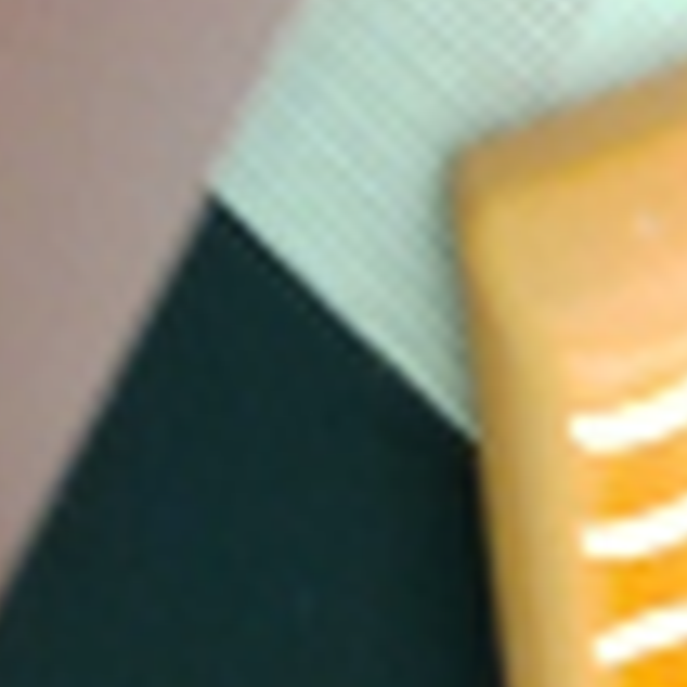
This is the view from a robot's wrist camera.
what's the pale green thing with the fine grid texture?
it looks like a flat, woven-looking surface, maybe a cloth or mat, but i can't say for sure.
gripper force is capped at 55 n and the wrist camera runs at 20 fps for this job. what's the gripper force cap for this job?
the gripper force is capped at 55 n.
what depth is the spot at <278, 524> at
The camera is 28.0 cm from the spot at <278, 524>.
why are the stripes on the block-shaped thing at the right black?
they aren't black, those stripes are white.
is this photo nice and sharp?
no, it's pretty blurry and looks low resolution.
